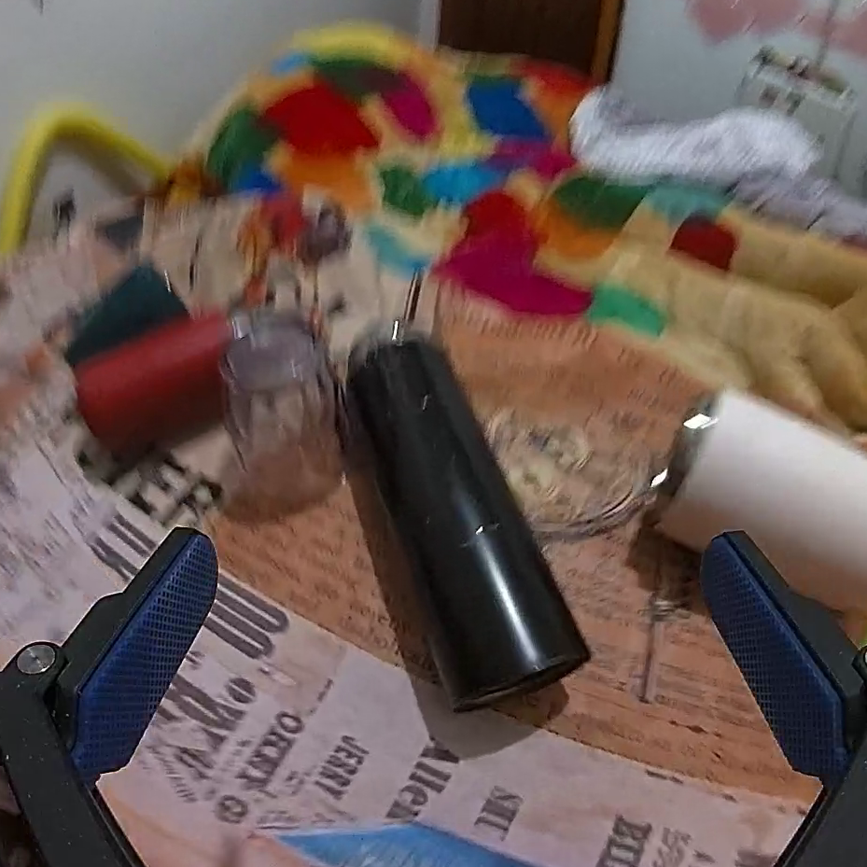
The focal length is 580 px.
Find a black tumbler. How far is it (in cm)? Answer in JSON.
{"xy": [499, 628], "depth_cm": 20.8}
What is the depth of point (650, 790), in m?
0.20
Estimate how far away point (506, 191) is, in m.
0.71
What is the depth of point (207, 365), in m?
0.32
